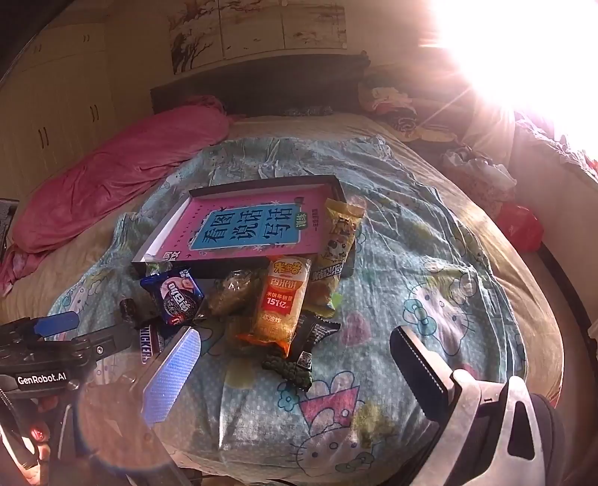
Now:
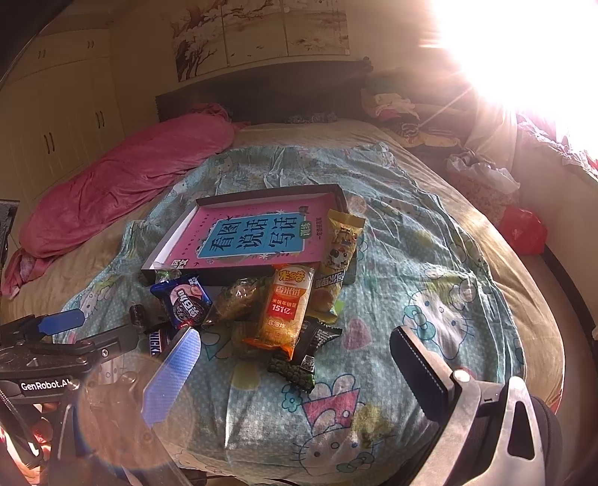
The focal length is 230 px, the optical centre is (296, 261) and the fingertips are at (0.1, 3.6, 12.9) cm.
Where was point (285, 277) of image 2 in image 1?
[280, 269]
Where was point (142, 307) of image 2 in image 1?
[133, 302]
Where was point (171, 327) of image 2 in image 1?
[162, 322]
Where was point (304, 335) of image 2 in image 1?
[301, 331]
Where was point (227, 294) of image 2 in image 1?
[220, 287]
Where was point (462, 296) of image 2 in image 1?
[462, 290]
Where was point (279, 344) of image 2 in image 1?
[275, 340]
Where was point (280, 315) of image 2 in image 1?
[275, 309]
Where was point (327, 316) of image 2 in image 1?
[324, 310]
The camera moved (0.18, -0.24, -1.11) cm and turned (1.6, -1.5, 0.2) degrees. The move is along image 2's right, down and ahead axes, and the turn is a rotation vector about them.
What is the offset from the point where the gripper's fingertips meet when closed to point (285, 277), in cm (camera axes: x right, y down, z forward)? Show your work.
Match in image 1: (280, 269)
Lens distortion: small
With the camera's turn undone = (280, 269) rotated by (-1.6, 1.5, -0.2) degrees = (286, 275)
Shift in y = 275 - 277 = -2 px, too small to triangulate
Estimated depth ≈ 22.5 cm
Right of the camera = (x - centre x) * depth / focal length = (285 - 296) * 22.5 / 230 = -1.1 cm
Down from the camera = (y - centre y) * depth / focal length = (277 - 261) * 22.5 / 230 = 1.6 cm
From the fingertips = (right, down, depth) - fingertips = (-1.1, 1.6, 22.5) - (0.1, 3.6, 12.9) = (-1.2, -2.0, 9.6) cm
Between the fingers? no
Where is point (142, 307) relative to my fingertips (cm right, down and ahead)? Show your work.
Match in image 1: (133, 302)
Lens distortion: too large to triangulate
Estimated depth ≈ 25.1 cm
Right of the camera ≈ -20.4 cm
Down from the camera ≈ 6.1 cm
From the fingertips = (right, down, depth) - fingertips = (-20.4, 6.1, 25.1) - (0.1, 3.6, 12.9) = (-20.5, 2.5, 12.2) cm
Between the fingers? no
